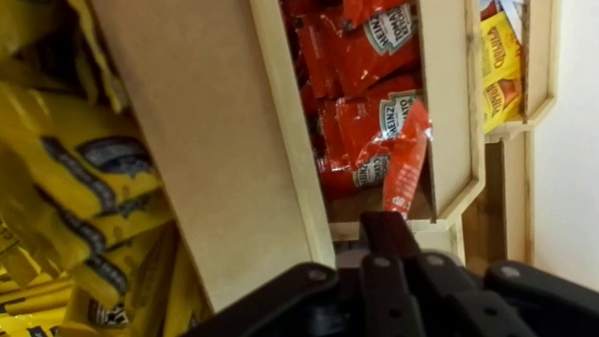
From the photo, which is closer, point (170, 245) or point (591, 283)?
point (170, 245)

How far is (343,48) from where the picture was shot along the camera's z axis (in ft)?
0.656

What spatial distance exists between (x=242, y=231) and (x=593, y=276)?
36.1 cm

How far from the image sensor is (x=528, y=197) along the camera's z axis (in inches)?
14.67

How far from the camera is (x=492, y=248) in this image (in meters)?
0.403

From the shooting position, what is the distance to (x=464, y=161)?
0.243 meters

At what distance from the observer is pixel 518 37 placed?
291mm

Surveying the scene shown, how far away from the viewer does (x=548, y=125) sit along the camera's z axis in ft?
1.132

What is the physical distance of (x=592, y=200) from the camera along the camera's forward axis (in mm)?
349

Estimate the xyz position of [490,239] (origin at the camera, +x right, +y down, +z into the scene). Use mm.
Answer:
(167, 62, 403)

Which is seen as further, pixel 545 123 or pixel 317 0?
pixel 545 123

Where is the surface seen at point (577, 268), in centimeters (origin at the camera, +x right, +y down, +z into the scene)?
(23.1, 8.3, 38.0)

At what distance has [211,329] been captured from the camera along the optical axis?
0.097 m

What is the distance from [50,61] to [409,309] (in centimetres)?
9.2

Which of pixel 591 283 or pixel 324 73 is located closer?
pixel 324 73

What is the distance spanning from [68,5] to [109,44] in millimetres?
11

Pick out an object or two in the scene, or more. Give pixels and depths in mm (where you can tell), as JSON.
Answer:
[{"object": "red sachet", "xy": [406, 162]}, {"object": "wooden stand", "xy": [210, 108], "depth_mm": 114}]

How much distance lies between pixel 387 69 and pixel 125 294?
14.9 centimetres
